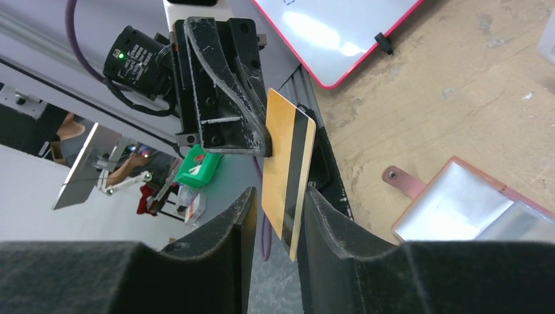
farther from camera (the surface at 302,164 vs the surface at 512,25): surface at 512,25
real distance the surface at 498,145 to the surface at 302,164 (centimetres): 24.0
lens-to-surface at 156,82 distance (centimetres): 27.2
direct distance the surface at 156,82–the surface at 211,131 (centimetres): 10.0
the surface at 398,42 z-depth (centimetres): 45.4
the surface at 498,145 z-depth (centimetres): 26.9
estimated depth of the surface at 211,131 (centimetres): 21.9
